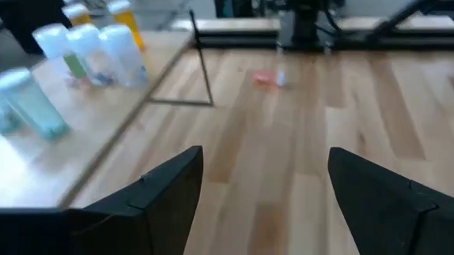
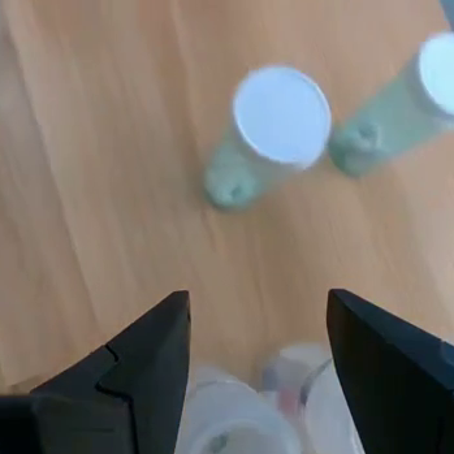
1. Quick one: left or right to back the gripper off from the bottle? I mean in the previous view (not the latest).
Right.
